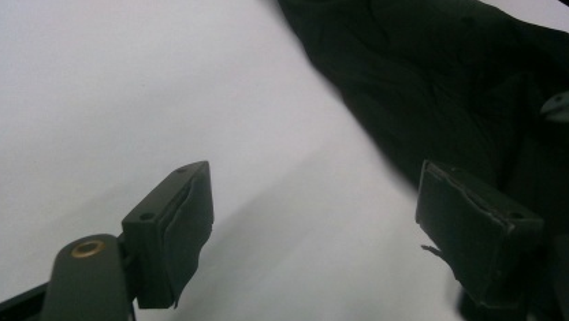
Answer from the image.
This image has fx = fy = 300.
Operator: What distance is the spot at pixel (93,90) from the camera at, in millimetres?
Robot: 150 mm
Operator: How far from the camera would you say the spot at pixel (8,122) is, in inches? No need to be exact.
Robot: 5 in
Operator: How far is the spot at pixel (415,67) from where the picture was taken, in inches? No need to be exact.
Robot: 9 in
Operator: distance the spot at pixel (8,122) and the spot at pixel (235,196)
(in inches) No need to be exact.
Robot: 4 in
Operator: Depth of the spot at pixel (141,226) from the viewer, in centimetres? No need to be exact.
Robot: 6 cm
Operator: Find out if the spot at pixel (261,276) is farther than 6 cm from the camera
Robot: yes
